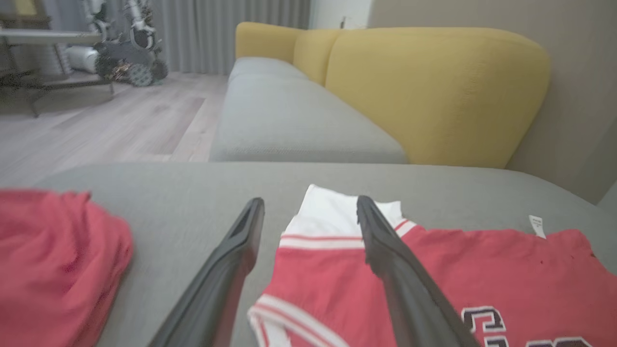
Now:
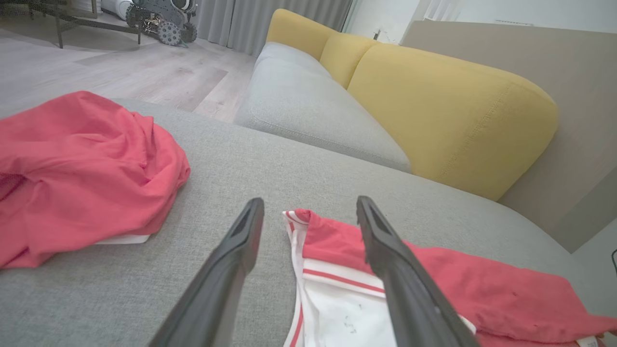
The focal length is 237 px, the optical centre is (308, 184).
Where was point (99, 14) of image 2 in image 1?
[70, 74]
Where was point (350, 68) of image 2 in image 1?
[322, 63]
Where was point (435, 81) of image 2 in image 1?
[409, 57]
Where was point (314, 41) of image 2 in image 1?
[282, 45]
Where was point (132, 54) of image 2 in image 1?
[107, 105]
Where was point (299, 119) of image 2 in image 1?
[274, 135]
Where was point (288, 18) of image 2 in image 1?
[251, 29]
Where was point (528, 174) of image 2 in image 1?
[532, 130]
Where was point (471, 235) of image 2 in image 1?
[484, 226]
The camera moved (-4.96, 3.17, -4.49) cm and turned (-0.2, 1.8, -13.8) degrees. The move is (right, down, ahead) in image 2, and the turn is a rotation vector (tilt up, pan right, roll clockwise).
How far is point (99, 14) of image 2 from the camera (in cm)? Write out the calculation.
Same point in image 1: (70, 74)
Lens distortion: too large to triangulate
Estimated depth ~ 227.0 cm
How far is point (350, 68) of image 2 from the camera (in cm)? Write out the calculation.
Same point in image 1: (322, 63)
Lens distortion: small
Without the rotation = (322, 63) rotated by (0.2, -1.8, 13.8) degrees = (343, 68)
Shift in x = 343 - 350 = -7 px, too small to triangulate
Estimated depth ~ 164.2 cm
